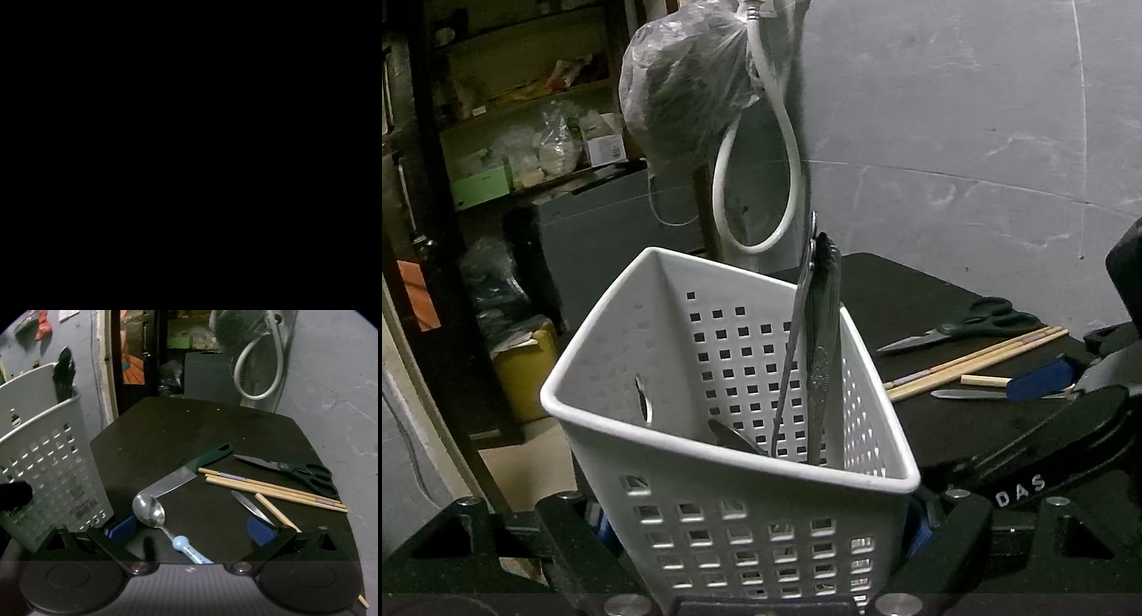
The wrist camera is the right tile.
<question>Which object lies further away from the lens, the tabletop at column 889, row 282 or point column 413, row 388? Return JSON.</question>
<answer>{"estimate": "point column 413, row 388"}</answer>
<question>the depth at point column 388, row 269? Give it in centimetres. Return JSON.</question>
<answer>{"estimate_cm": 68.9}</answer>
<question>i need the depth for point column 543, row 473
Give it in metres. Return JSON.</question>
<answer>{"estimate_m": 1.362}</answer>
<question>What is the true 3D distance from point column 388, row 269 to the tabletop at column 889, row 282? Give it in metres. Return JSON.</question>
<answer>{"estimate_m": 0.908}</answer>
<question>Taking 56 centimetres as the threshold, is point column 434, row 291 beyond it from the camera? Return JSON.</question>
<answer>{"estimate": true}</answer>
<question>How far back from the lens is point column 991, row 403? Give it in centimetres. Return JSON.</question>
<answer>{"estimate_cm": 33.2}</answer>
